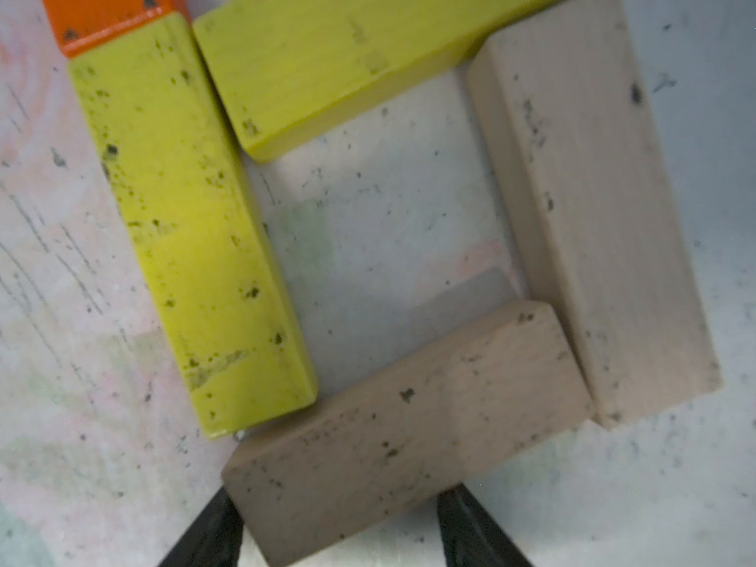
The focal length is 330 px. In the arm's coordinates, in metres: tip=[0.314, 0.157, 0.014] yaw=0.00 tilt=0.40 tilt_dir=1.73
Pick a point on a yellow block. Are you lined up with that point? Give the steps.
Yellow block: at (162, 138)
Going straight down, the gripper lands at: (334, 494)
Error right in the image ≈ -0.040 m
Error up in the image ≈ 0.087 m
Image right, in the arm's axes = (cos(yaw), sin(yaw)) = (cos(0.00), sin(0.00)) = (1.000, 0.000)
Image up, in the arm's axes = (-sin(yaw), cos(yaw)) = (0.000, 1.000)
Move = error right × image right + error up × image up = -0.040 × (1.000, 0.000) + 0.087 × (0.000, 1.000) = (-0.040, 0.087) m
Goal = tip + move = (0.314, 0.157) + (-0.040, 0.087) = (0.274, 0.244) m
Length of the move = √((-0.040)² + 0.087²) = 0.096 m
Lined up (within 0.02 m)? 0.096 ≥ 0.02, so no
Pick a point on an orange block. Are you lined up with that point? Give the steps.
Orange block: at (84, 23)
Going straight down, the gripper lands at: (334, 494)
Error right in the image ≈ -0.057 m
Error up in the image ≈ 0.111 m
Image right, in the arm's axes = (cos(yaw), sin(yaw)) = (cos(0.00), sin(0.00)) = (1.000, 0.000)
Image up, in the arm's axes = (-sin(yaw), cos(yaw)) = (0.000, 1.000)
Move = error right × image right + error up × image up = -0.057 × (1.000, 0.000) + 0.111 × (0.000, 1.000) = (-0.057, 0.111) m
Goal = tip + move = (0.314, 0.157) + (-0.057, 0.111) = (0.257, 0.268) m
Length of the move = √((-0.057)² + 0.111²) = 0.125 m
Lined up (within 0.02 m)? 0.125 ≥ 0.02, so no
